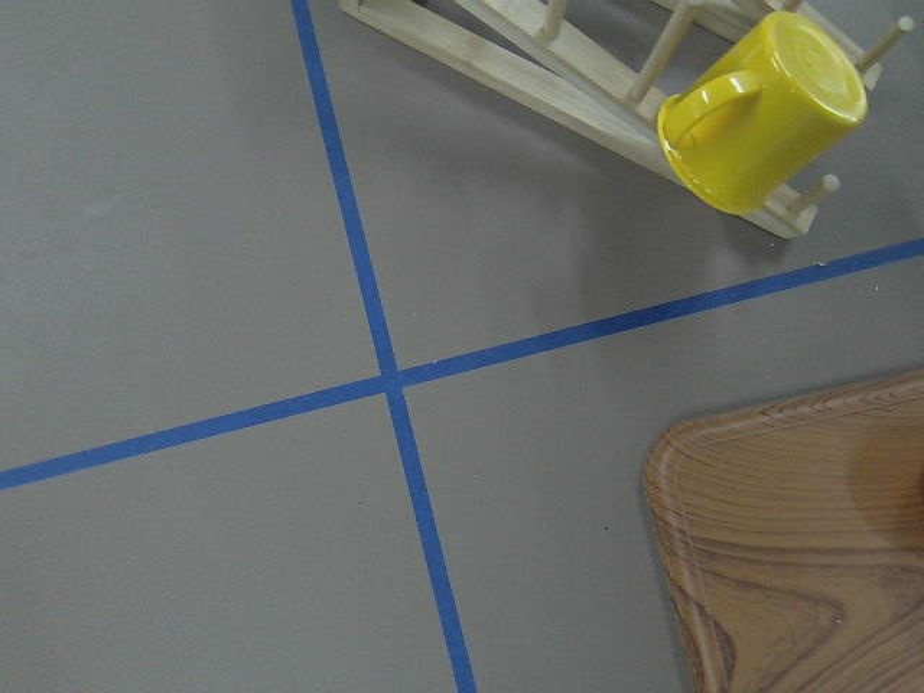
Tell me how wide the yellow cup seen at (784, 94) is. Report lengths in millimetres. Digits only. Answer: 64
